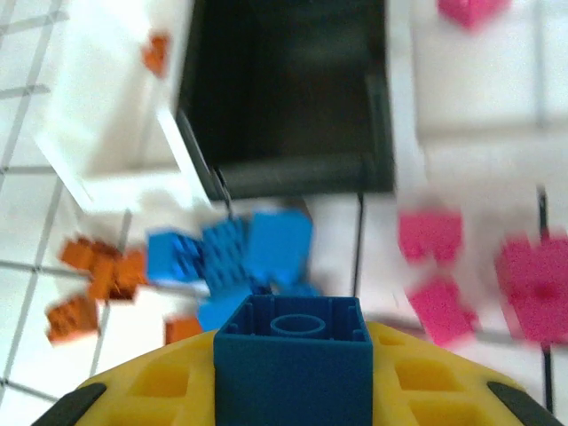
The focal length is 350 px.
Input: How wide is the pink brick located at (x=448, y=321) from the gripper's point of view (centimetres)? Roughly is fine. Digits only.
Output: 2
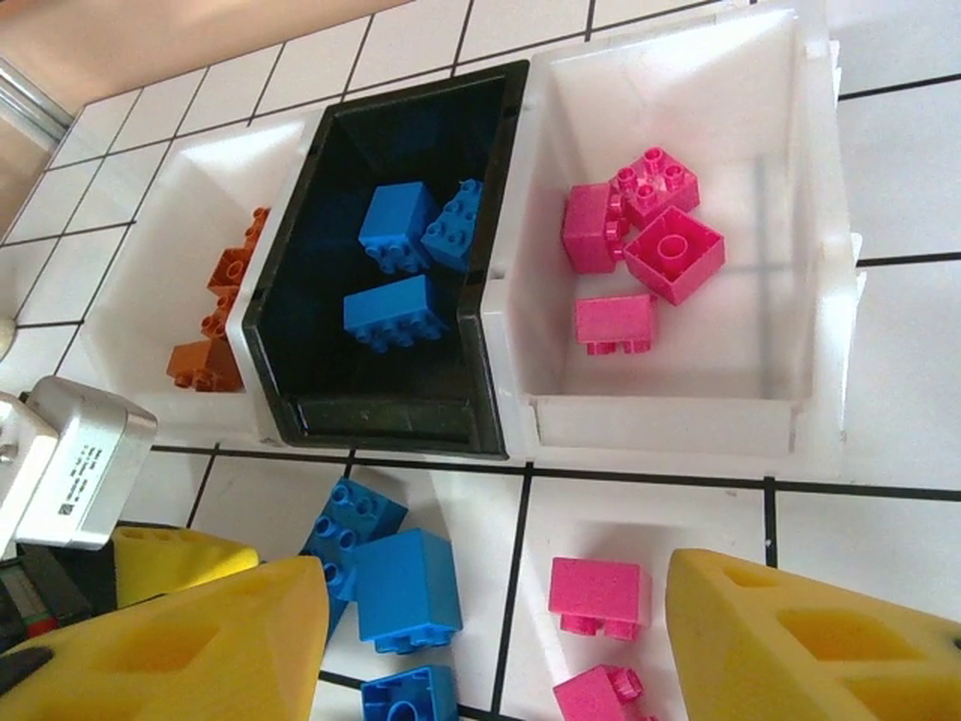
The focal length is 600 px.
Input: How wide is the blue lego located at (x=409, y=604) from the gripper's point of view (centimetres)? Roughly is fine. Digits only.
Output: 4
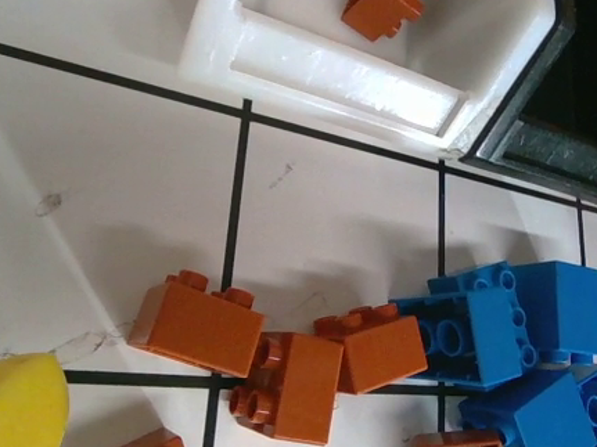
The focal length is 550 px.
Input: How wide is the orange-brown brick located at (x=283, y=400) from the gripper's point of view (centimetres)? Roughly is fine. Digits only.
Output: 3
